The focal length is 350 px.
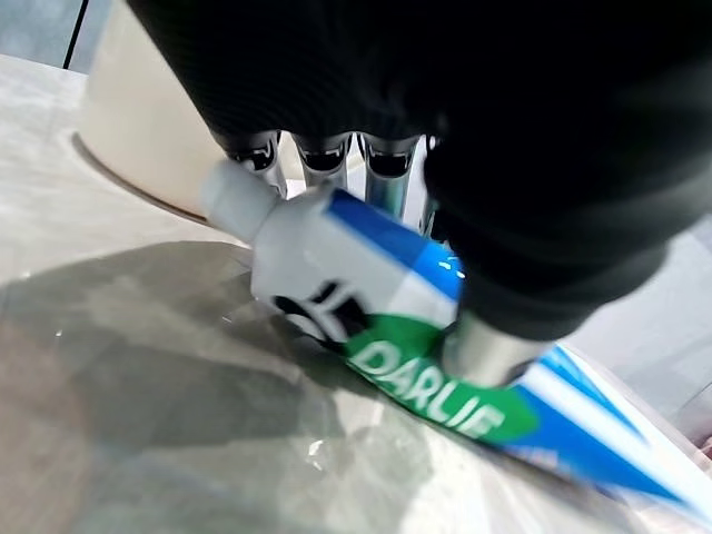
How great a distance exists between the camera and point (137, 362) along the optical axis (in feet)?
0.346

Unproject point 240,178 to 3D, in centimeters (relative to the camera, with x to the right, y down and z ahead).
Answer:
(-4.7, -4.2, 13.5)

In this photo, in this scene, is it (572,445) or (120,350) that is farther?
(572,445)

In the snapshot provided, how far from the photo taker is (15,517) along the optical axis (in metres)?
0.061

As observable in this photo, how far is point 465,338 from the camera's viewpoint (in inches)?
4.09

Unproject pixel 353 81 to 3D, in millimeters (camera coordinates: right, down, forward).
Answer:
(-2, -38, 64)

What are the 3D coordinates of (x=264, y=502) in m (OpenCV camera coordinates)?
(-0.031, 0.066, 0.108)

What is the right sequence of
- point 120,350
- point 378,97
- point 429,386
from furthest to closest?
1. point 429,386
2. point 120,350
3. point 378,97

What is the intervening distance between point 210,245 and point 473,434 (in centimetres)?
16.0

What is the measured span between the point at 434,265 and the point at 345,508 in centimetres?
8.4

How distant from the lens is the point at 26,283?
4.08 inches

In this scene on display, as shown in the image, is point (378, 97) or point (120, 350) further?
point (120, 350)

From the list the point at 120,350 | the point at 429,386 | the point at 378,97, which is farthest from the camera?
the point at 429,386

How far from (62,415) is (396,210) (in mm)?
134

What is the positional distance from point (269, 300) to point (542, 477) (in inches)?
6.03

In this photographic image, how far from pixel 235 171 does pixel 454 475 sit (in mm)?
147

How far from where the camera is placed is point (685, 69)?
4.0 centimetres

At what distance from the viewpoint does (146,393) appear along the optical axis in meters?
0.101

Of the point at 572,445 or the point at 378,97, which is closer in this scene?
the point at 378,97

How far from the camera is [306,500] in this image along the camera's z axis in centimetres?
11.3

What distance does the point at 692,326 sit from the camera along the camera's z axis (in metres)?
0.664

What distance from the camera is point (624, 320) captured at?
653 mm

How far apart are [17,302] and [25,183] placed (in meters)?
0.079
